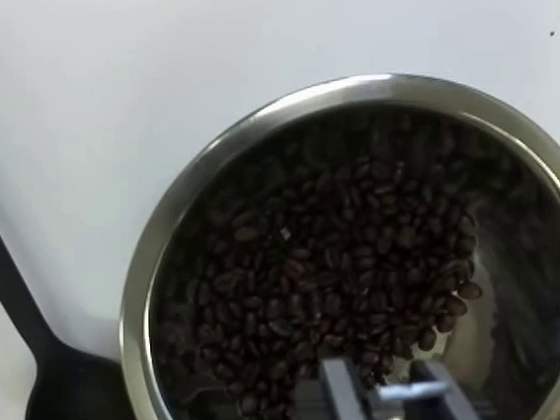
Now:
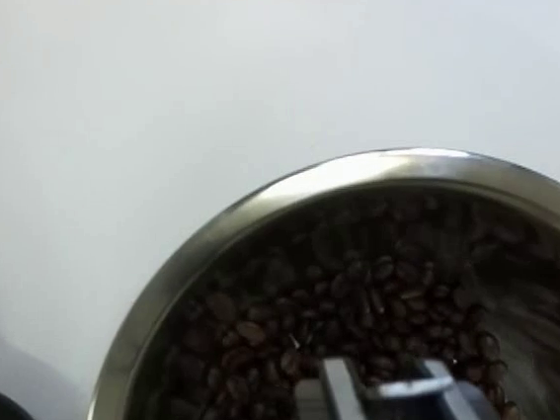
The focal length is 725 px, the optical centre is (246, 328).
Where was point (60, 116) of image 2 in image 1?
[77, 120]
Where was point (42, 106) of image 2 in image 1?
[61, 116]
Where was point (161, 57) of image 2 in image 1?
[147, 48]
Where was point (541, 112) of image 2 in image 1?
[484, 7]
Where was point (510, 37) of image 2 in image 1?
out of view
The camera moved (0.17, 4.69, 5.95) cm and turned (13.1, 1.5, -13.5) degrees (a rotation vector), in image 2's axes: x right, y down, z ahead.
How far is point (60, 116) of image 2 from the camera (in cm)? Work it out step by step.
Same point in image 1: (77, 120)
Lens distortion: small
Without the rotation = (77, 120) rotated by (-13.1, -1.5, 13.5) degrees = (97, 255)
Shift in y = 255 − 116 = 139 px
Pixels from centre = 255 − 328 = -73 px
Depth = (focal length × move down − pixels from centre × move ahead) ÷ shift = (725 × 4.69 − (-73) × 5.95) ÷ 139 = (3400.25 − (-434.35)) ÷ 139 = 3834.6 ÷ 139 = 27.6 cm
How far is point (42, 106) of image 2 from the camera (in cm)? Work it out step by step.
Same point in image 1: (61, 116)
Lens distortion: small
Without the rotation = (61, 116) rotated by (-13.1, -1.5, 13.5) degrees = (83, 248)
Shift in y = 248 − 106 = 142 px
Pixels from centre = 248 − 328 = -80 px
Depth = (focal length × move down − pixels from centre × move ahead) ÷ shift = (725 × 4.69 − (-80) × 5.95) ÷ 142 = (3400.25 − (-476)) ÷ 142 = 3876.25 ÷ 142 = 27.3 cm
